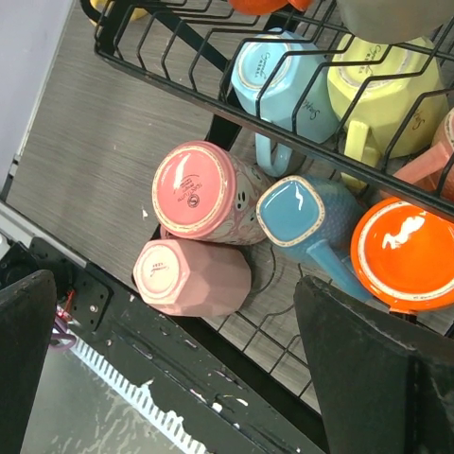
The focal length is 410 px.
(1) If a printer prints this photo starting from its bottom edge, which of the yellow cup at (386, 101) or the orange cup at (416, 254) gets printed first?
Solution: the orange cup
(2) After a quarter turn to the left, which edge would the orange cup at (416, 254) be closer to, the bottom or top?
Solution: top
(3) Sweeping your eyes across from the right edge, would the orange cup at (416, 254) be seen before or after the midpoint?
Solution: before
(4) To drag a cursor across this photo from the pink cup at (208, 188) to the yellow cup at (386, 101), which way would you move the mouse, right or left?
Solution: right
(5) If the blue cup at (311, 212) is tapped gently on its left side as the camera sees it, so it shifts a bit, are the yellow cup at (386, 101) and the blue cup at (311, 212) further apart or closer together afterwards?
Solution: closer together
